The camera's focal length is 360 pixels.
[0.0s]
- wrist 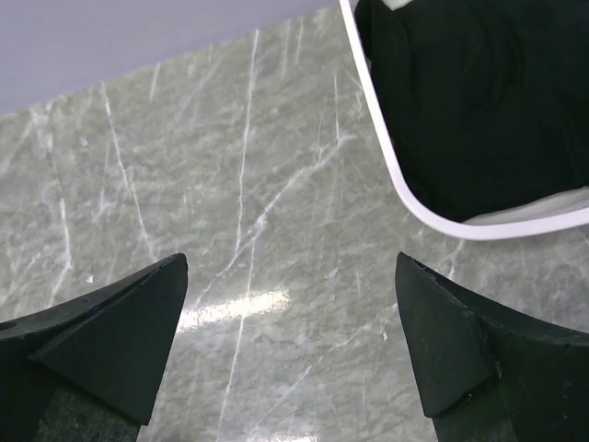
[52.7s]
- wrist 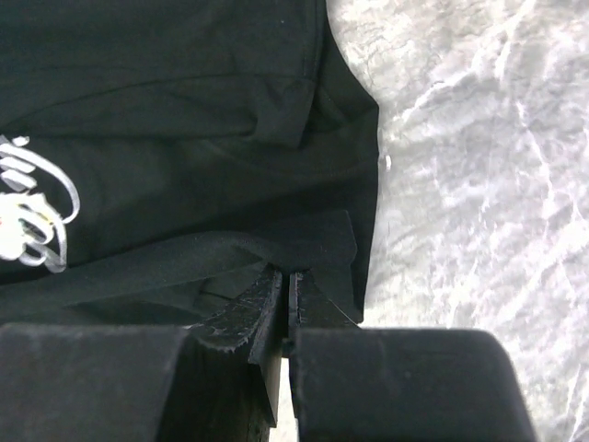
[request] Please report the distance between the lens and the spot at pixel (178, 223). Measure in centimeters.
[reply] The camera is 25.1 centimetres from the spot at pixel (178, 223).
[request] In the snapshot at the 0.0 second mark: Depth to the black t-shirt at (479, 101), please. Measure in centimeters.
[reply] Approximately 37.9 centimetres.
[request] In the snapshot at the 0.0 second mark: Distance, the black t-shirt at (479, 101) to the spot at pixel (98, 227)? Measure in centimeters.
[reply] roughly 48.2 centimetres
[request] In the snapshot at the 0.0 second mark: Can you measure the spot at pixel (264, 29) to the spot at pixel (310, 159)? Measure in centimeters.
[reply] I get 20.9 centimetres.
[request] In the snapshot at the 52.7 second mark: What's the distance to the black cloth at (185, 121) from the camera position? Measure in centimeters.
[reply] 22.4 centimetres from the camera.
